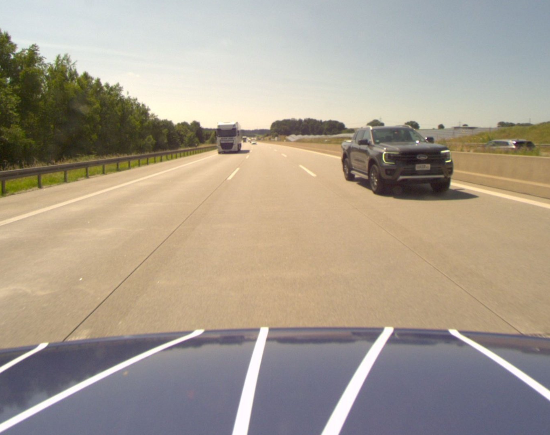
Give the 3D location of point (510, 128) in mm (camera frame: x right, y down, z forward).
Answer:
(33272, -12669, 51610)

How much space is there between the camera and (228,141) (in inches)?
1730

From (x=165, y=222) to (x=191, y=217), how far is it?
0.65 m

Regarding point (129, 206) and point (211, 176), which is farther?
point (211, 176)

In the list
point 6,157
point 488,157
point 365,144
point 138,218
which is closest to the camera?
point 138,218

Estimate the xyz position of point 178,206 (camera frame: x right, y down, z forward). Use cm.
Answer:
(-255, -32, 963)

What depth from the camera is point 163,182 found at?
15.5 m

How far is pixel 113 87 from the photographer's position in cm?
5255

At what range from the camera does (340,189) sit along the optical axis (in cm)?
1171

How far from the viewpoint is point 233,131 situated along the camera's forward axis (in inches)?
1732

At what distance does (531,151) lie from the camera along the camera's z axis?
32.8 ft

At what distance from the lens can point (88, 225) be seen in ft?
25.6

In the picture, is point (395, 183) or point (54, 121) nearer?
point (395, 183)

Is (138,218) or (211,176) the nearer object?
(138,218)

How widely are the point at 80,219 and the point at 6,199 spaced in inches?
235

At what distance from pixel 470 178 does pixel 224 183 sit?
8.44 metres

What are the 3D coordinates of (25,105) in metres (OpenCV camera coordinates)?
(-23.84, -10.51, 32.92)

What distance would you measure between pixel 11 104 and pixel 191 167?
17.6 m

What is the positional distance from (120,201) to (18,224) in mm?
2869

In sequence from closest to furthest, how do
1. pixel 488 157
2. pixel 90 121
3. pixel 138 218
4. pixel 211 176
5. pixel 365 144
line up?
pixel 138 218 → pixel 488 157 → pixel 365 144 → pixel 211 176 → pixel 90 121

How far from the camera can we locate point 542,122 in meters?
46.5

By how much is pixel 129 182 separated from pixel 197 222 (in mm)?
9767

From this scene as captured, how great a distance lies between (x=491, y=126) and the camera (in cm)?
5232
